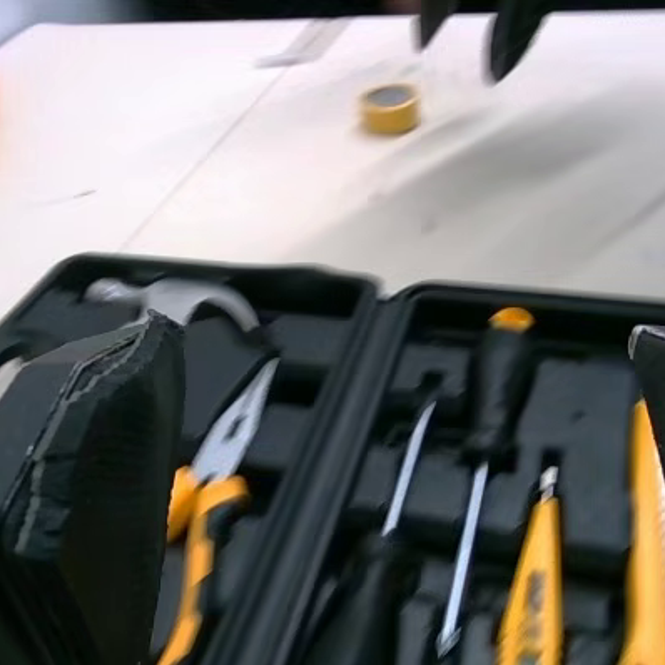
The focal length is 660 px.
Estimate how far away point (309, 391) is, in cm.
27.5
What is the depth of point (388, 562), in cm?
21.4
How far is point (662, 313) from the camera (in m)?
0.27
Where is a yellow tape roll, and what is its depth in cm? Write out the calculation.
Pixel: (388, 107)
Edge pixels: (360, 109), (418, 109)
Apparent span = 418 - 360 = 58 px
Physical span ≈ 4.3 cm
Depth = focal length · physical span / apparent span = 660 · 4.3 / 58 = 48.9 cm
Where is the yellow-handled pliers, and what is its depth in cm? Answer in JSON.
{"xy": [209, 492], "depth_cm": 23.3}
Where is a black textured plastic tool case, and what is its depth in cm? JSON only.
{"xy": [361, 358], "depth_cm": 27.3}
